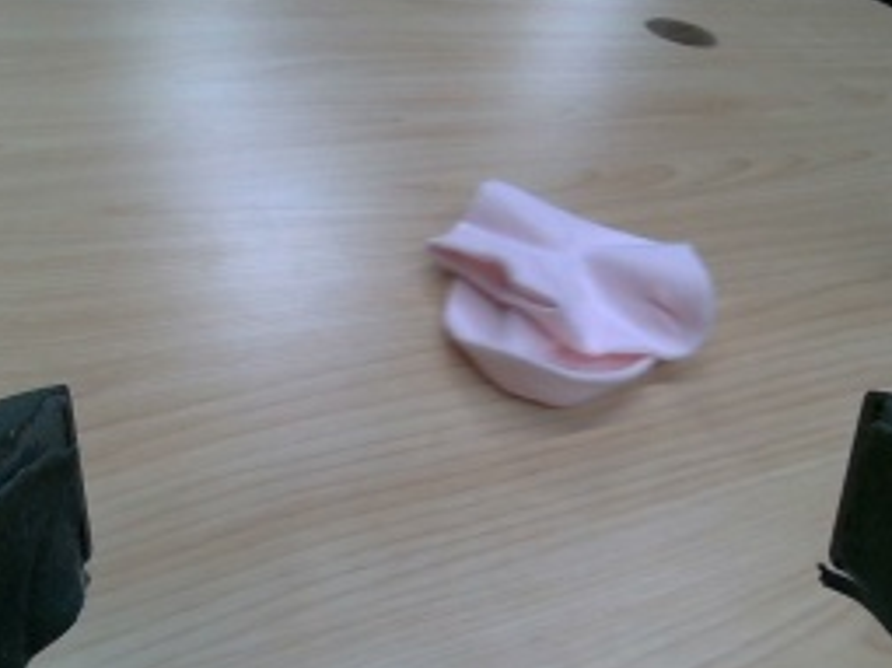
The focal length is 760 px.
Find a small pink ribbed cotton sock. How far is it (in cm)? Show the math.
Location: (578, 299)
Edges: (442, 266), (694, 351)
Apparent size = sqrt((694 - 442)^2 + (351 - 266)^2) = 266 px
Real size: about 9.0 cm
Depth = focal length * real size / apparent size = 760 * 9.0 / 266 = 25.7 cm
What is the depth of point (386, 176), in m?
0.322
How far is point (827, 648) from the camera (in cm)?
18.9
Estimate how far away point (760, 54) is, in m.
0.503
